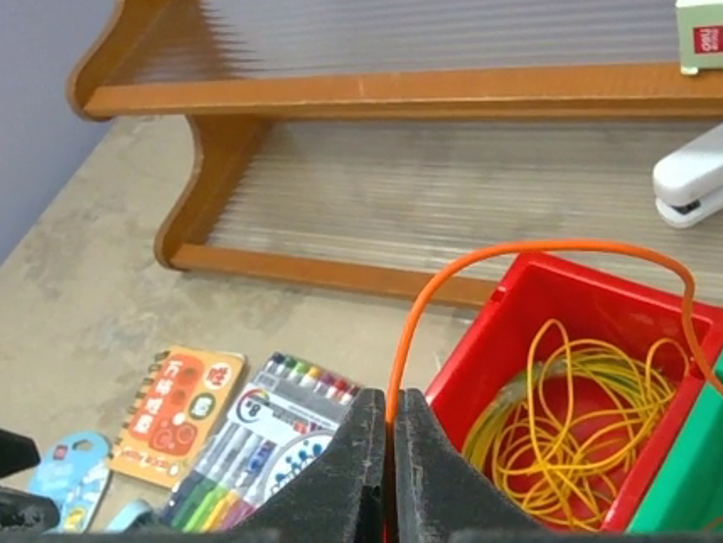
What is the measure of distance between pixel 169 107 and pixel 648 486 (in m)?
0.375

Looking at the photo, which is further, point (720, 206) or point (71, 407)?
point (71, 407)

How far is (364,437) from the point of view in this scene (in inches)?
4.34

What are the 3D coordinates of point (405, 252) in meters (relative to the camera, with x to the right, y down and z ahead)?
(0.033, -0.014, 0.549)

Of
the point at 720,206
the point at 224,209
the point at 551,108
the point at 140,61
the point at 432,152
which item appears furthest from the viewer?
the point at 224,209

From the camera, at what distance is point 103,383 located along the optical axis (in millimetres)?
607

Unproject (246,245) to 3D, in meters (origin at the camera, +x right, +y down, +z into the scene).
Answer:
(-0.096, -0.021, 0.630)

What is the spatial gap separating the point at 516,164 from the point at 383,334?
16.5cm

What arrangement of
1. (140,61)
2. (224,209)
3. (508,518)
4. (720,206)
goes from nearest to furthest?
(508,518), (720,206), (140,61), (224,209)

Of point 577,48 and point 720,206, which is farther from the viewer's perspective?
point 720,206

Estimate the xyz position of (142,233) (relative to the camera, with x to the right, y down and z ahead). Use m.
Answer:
(-0.206, -0.035, 0.706)

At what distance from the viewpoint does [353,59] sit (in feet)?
1.502

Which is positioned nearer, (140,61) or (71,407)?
(140,61)

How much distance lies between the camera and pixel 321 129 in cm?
67.9

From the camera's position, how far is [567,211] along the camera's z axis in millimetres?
505

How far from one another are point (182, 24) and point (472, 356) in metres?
0.355

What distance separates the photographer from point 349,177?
2.049ft

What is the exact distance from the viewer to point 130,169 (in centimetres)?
78.4

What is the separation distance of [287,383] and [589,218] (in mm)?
236

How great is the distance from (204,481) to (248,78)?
26.4 centimetres

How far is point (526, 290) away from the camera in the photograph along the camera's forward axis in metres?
0.398

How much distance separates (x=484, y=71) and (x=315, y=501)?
1.109 ft

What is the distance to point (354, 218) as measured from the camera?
594 millimetres
